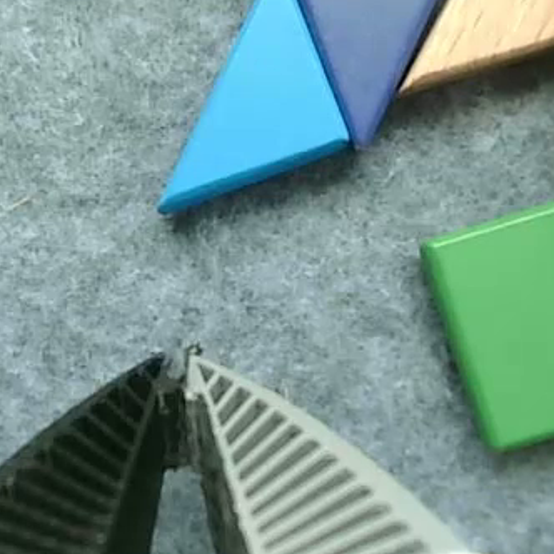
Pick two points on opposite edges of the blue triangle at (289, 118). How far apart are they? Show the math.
Actual size ≈ 2.4 cm
Endpoints: (215, 83), (345, 145)
Size in the image = √((345 - 215)² + (145 - 83)²) = 144 px
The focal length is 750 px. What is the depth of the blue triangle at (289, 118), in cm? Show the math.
Depth = focal length · actual size / size in the image = 750 · 2.4 / 144 = 12.5 cm
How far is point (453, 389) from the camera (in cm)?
12.9
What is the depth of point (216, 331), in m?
0.134
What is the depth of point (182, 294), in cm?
13.5
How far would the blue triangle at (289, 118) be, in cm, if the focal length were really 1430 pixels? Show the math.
Depth = focal length · actual size / size in the image = 1430 · 2.4 / 144 = 23.8 cm
